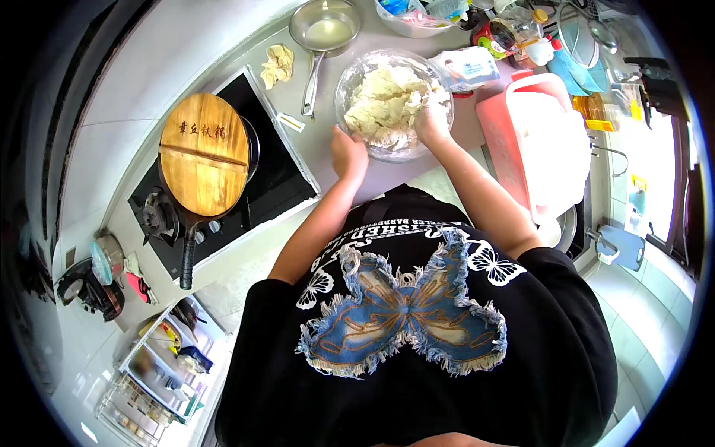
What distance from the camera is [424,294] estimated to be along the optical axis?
0.190 metres

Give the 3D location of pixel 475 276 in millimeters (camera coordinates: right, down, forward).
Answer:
(109, 49, 178)

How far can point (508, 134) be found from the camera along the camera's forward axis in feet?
1.343

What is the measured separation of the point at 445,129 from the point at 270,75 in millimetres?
461

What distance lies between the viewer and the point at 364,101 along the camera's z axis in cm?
46.2

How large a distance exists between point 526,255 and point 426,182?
4.147 ft

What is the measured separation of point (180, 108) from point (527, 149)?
0.832 metres

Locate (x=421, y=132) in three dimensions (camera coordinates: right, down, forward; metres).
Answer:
(0.119, -0.154, 0.366)

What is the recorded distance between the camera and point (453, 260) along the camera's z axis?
204mm

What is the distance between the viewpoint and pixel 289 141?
58.2cm

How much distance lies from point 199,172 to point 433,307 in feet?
1.854

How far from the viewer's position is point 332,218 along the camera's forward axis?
0.382 metres

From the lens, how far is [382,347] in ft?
0.546

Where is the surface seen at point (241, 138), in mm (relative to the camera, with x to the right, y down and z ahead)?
(-238, -176, 424)

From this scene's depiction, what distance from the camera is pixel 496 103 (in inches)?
15.68

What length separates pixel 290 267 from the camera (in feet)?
1.143

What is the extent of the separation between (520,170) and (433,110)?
0.878ft
